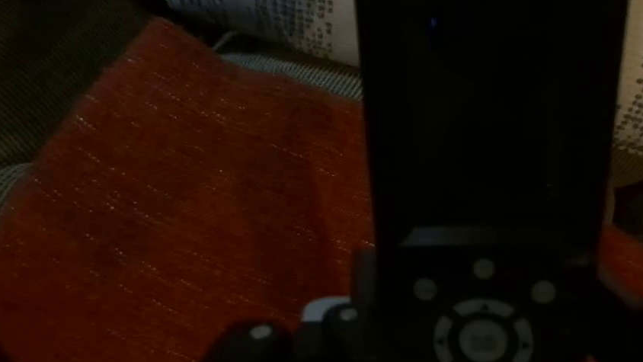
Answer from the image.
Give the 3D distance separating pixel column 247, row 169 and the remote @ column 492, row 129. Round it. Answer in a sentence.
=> A straight line from pixel column 247, row 169 to the remote @ column 492, row 129 would be 32 centimeters long.
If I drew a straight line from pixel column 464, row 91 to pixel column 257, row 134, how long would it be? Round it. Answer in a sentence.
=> The 3D distance between pixel column 464, row 91 and pixel column 257, row 134 comes to 33 centimeters.
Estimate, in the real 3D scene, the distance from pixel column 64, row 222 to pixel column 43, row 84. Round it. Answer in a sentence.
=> The Euclidean distance from pixel column 64, row 222 to pixel column 43, row 84 measures 21 centimeters.
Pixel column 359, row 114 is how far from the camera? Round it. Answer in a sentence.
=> In this image, the depth of pixel column 359, row 114 is roughly 45 centimeters.
